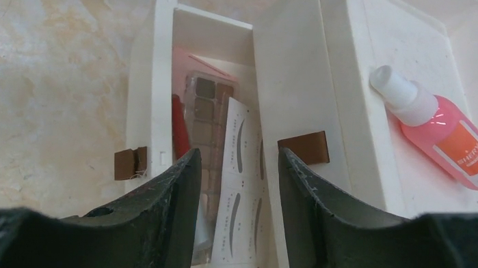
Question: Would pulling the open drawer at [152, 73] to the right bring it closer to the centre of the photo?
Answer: yes

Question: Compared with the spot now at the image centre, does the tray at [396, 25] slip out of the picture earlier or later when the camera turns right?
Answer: later

